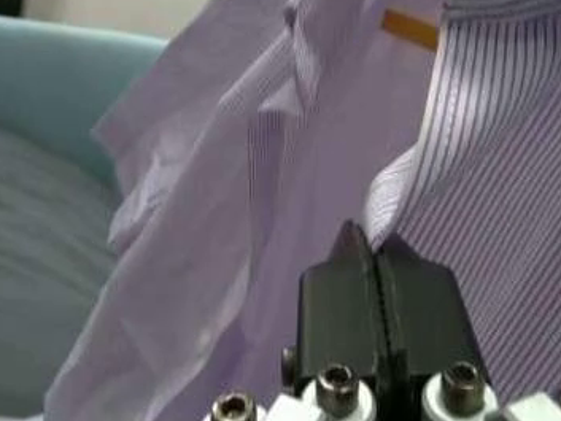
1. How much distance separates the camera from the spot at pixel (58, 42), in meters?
1.269 meters
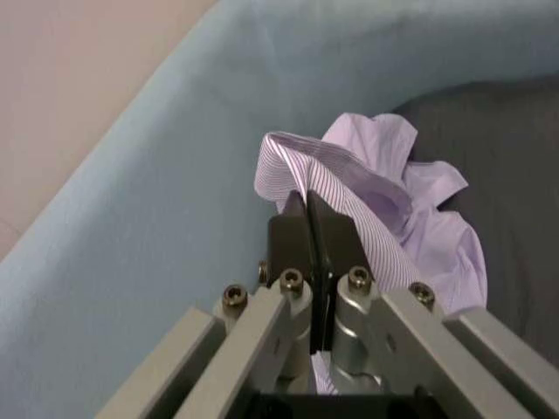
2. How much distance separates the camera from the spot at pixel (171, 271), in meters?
0.504 meters
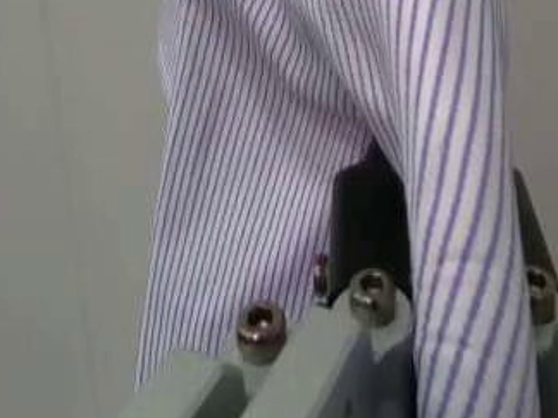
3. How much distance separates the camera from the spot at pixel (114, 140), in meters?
0.608 meters
